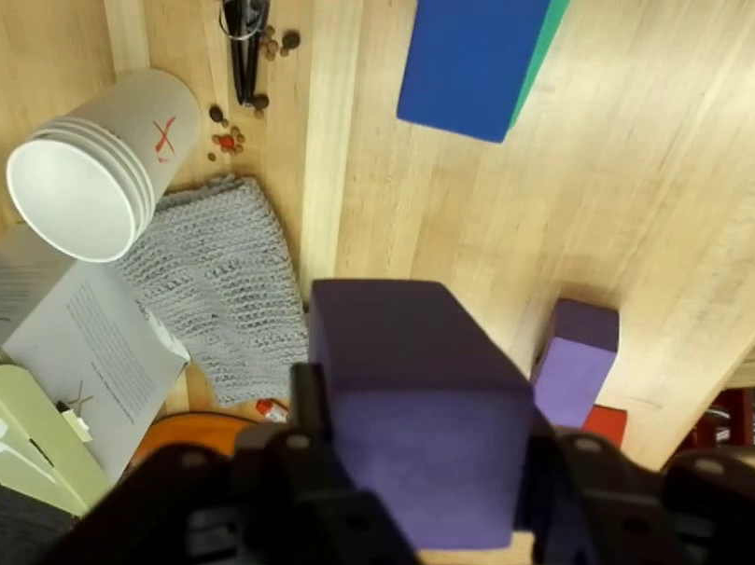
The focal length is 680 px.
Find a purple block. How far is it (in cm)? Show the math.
Position in the image: (428, 475)
Opposite edges: (329, 415), (539, 415)
Size in the image = 539 - 329 = 210 px
Physical size ≈ 4.0 cm
Distance = focal length * physical size / size in the image = 680 * 4.0 / 210 = 13.0 cm
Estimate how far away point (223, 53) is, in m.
0.41
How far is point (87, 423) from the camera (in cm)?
49.8
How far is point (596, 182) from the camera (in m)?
0.38
